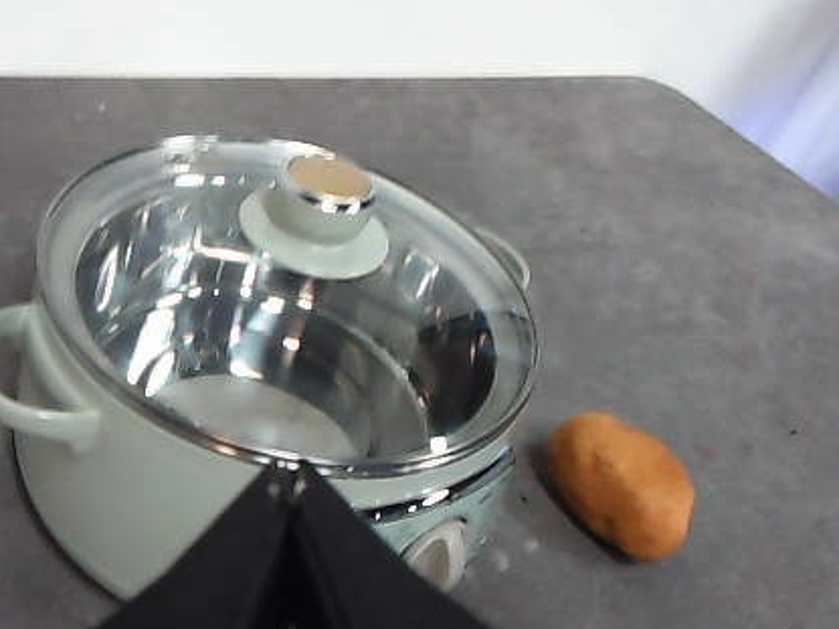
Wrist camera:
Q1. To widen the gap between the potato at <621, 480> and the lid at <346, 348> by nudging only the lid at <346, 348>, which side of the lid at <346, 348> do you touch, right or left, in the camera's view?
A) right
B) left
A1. A

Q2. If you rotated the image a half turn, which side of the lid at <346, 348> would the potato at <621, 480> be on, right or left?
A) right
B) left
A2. B

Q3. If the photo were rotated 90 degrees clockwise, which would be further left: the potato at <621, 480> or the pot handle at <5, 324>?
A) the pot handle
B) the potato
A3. B

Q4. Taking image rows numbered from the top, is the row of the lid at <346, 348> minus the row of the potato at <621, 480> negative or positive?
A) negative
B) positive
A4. A

